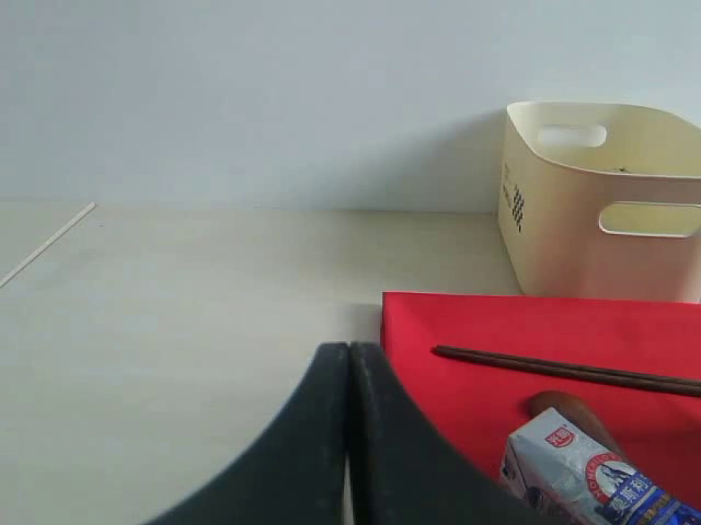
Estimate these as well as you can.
I need to know: is the spot at (278, 350) over 100 centimetres from the camera? (Y/N)
=> N
how far away is the spot at (72, 168) from the camera in this shot
Give it in centimeters.
=> 70 centimetres
the depth at the spot at (296, 447) (centimeters)?
=> 8 centimetres
